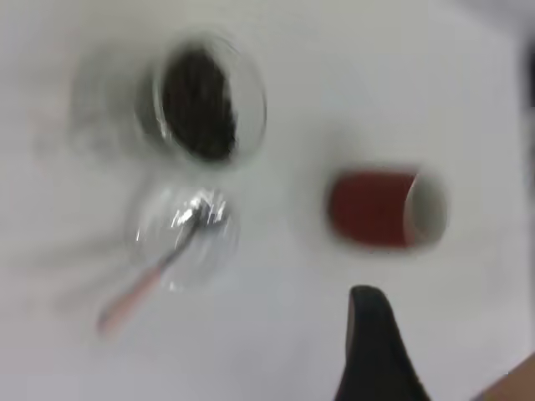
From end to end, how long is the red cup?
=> around 0.114 m
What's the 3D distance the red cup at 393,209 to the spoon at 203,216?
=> around 0.168 m
